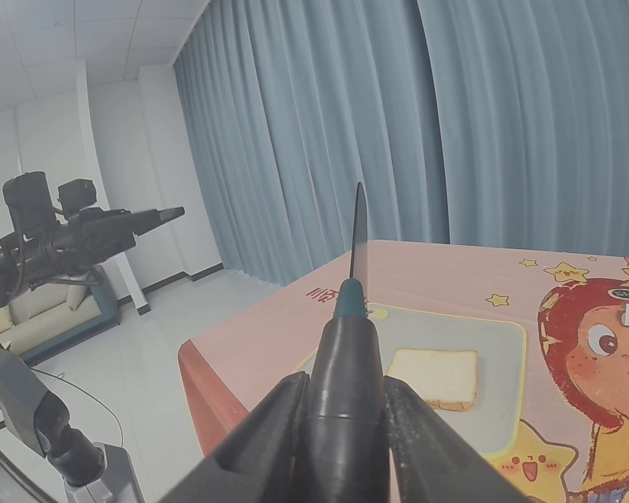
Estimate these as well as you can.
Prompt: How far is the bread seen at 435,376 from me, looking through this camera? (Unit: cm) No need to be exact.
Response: 23 centimetres.

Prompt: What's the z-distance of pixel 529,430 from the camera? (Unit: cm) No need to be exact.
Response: 15 centimetres.

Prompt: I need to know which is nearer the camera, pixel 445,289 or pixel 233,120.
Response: Pixel 445,289.

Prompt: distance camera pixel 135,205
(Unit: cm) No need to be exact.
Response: 297 centimetres.

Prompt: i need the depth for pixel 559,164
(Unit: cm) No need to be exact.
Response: 63 centimetres.

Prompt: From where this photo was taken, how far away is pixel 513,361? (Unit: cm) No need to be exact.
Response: 22 centimetres.

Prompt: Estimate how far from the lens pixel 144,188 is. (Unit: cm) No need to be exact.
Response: 301 centimetres.

